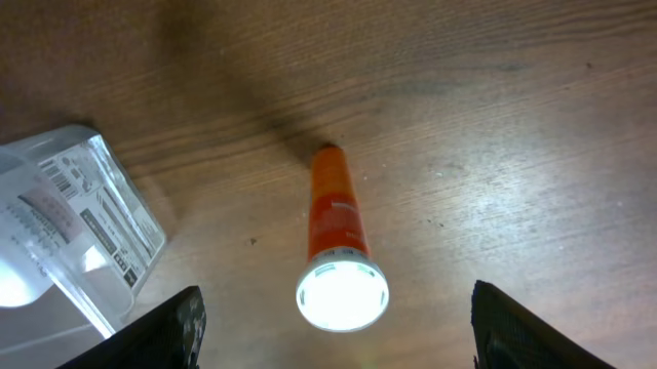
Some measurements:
<question>aligned with the glue stick @ <343, 285> within 0.93 in?</question>
<answer>yep</answer>
<question>How far in front of the end effector tip, along its axis, is the glue stick @ <343, 285>?</question>
<answer>About 0.8 in.</answer>
